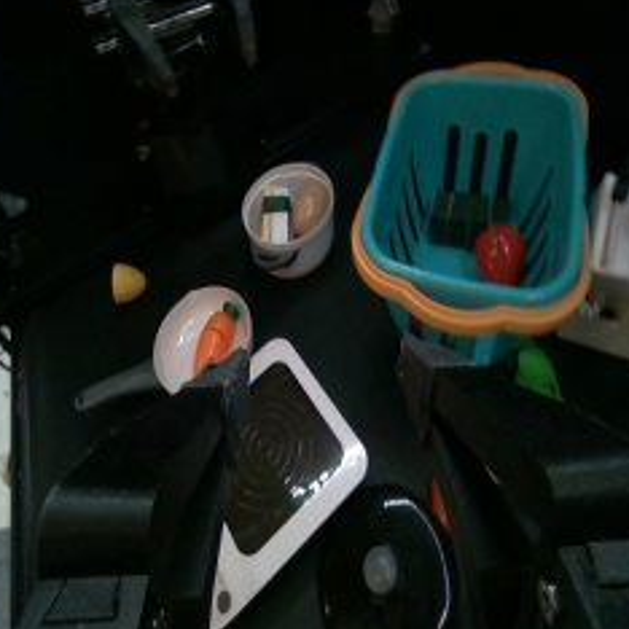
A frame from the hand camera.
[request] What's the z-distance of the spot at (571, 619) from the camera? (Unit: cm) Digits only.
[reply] 7.0
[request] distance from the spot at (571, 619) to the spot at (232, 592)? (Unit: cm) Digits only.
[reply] 33.2
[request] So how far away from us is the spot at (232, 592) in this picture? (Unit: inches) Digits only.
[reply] 13.8
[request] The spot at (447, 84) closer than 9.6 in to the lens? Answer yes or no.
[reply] no
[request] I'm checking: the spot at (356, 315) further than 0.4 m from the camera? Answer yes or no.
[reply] yes
